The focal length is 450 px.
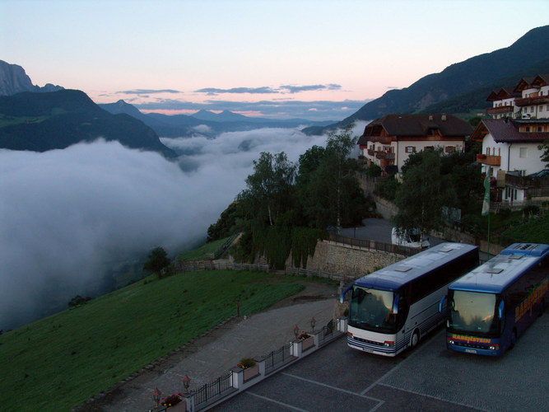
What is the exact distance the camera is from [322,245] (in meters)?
43.4

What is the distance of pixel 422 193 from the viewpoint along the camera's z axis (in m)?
31.4

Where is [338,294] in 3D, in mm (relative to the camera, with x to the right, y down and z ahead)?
(4645, 6402, 32438)

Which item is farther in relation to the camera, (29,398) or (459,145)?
(459,145)

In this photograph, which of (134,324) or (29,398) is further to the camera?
(134,324)

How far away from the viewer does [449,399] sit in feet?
47.4

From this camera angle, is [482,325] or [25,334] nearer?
[482,325]

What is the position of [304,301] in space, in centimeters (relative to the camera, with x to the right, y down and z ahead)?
(234, 757, 3538)

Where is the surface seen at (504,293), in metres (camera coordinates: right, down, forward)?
(8.55, 3.25, 16.62)

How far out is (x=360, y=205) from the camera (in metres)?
45.8

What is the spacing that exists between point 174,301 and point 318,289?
52.7 ft

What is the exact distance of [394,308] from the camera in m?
17.0

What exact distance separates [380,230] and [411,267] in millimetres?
28478

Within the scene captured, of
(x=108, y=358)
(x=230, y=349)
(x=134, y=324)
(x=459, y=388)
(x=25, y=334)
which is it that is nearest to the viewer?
(x=459, y=388)

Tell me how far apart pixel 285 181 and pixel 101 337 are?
980 inches

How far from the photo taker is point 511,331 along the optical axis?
17.6 meters

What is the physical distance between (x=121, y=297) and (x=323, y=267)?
30225 millimetres

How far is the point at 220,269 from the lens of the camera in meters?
53.9

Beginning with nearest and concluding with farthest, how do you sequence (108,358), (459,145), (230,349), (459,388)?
(459,388), (230,349), (108,358), (459,145)

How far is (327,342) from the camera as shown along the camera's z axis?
2011 cm

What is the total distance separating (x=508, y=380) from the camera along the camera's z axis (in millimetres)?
15461

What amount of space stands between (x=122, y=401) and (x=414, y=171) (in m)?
23.3

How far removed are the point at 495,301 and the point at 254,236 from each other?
117ft
